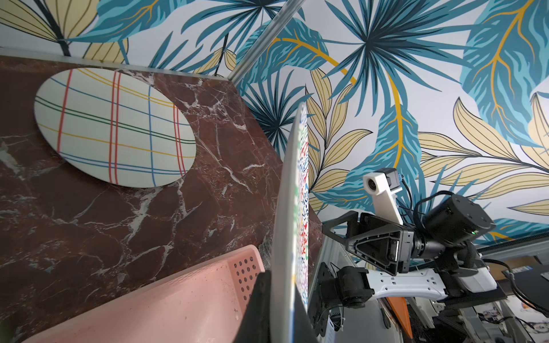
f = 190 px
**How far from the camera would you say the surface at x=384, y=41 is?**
Approximately 595 mm.

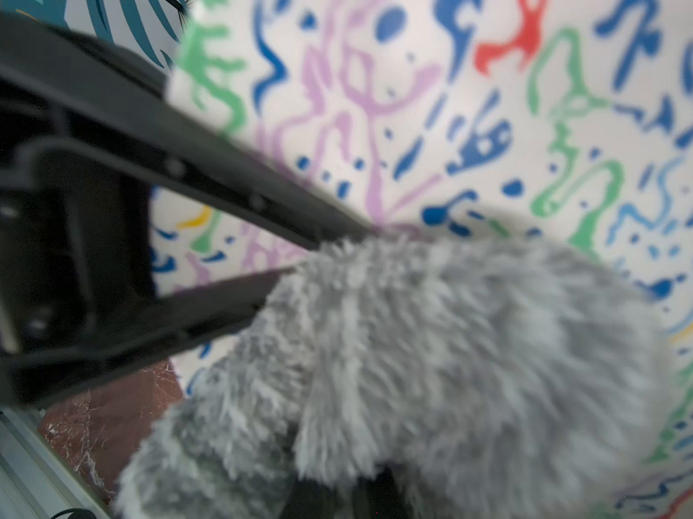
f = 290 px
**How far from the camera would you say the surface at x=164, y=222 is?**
Approximately 66 mm.

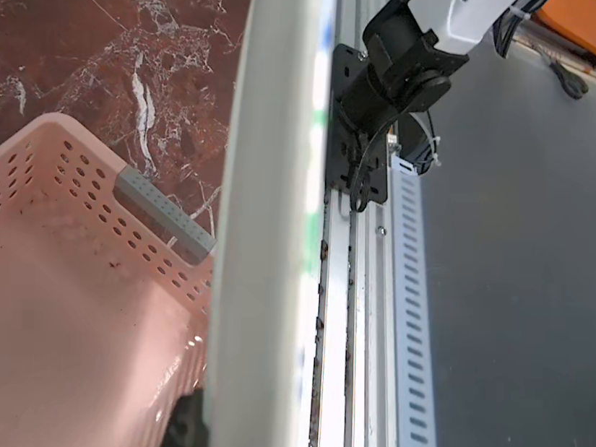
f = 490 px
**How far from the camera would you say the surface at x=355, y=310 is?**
Approximately 479 mm.

